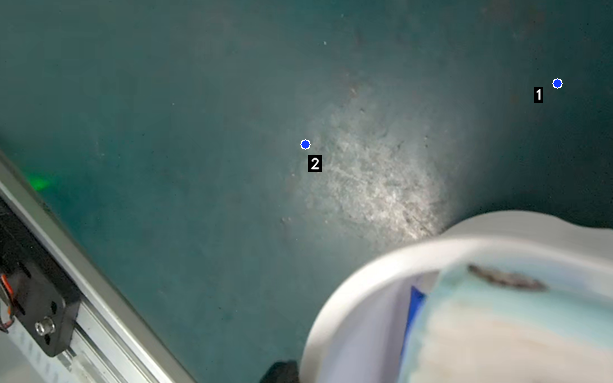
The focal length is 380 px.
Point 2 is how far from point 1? approximately 98 mm
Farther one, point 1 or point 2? point 2
